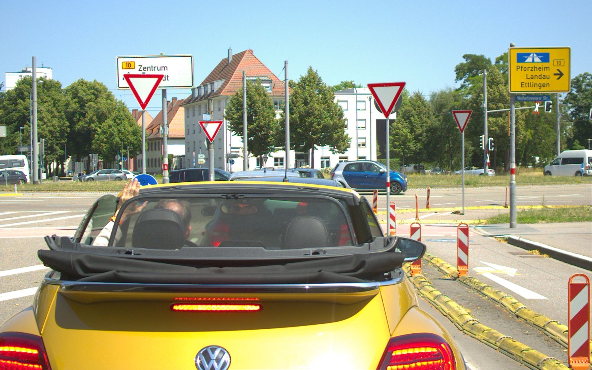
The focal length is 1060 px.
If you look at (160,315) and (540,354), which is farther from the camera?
(540,354)

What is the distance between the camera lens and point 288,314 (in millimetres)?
3408

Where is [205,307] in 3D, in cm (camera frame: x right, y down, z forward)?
(-29, 41, 350)

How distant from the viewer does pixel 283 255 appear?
15.2 ft

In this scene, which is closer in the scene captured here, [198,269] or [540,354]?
[198,269]

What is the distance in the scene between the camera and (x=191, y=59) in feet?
83.7

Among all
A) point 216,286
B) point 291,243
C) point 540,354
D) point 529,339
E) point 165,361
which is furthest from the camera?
point 529,339

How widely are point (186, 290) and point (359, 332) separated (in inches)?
24.3

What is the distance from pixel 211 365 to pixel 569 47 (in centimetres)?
2349

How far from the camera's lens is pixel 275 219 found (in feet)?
15.2

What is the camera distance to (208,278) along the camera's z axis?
3756 mm

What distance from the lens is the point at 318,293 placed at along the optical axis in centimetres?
364

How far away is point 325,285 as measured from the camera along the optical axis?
3.63 meters

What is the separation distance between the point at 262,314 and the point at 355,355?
1.08 ft

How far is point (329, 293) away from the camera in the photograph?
361 cm

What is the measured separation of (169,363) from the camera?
336 cm

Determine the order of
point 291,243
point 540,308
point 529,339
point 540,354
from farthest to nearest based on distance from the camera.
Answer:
1. point 540,308
2. point 529,339
3. point 540,354
4. point 291,243

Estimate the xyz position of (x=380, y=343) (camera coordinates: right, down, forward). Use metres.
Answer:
(0.28, 0.53, 3.48)

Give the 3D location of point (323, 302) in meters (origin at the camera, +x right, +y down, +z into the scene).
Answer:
(0.10, 0.42, 3.67)

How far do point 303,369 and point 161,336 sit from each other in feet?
1.55

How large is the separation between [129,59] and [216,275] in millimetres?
22087

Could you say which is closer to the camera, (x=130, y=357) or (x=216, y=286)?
(x=130, y=357)

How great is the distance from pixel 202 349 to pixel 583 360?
4.54 m
